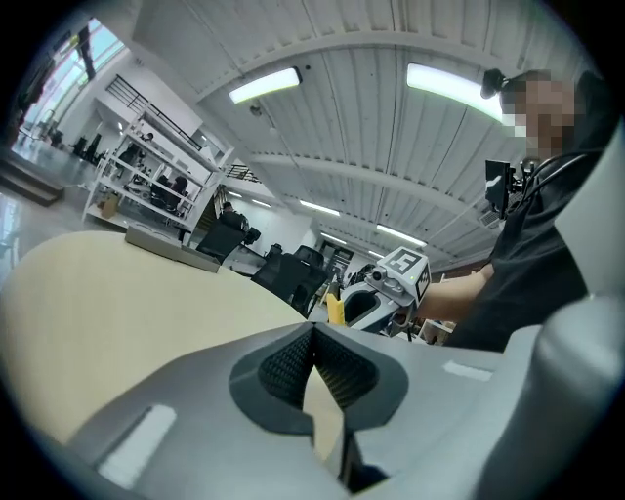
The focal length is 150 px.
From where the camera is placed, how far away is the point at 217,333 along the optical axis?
310 millimetres

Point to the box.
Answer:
[171, 245]

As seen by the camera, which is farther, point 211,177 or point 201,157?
point 211,177

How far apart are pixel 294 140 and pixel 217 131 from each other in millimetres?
1897

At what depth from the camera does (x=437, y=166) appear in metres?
1.472

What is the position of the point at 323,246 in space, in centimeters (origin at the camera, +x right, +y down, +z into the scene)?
(41.6, -11.4, 538.0)

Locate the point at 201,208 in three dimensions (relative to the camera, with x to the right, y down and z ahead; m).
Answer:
(-2.484, -0.927, 2.803)

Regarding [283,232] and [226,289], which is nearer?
[226,289]

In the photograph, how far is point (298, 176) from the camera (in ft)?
11.798

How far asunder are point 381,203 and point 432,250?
222.2 cm

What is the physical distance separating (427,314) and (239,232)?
1.675 metres

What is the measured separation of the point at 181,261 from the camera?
531 mm

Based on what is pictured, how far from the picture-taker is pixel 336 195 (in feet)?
12.192

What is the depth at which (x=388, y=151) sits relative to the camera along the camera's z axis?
5.736 ft

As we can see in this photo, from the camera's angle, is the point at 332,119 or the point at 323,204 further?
the point at 323,204

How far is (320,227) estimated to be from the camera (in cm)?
547.6

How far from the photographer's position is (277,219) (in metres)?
5.298

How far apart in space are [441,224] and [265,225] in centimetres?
533.9
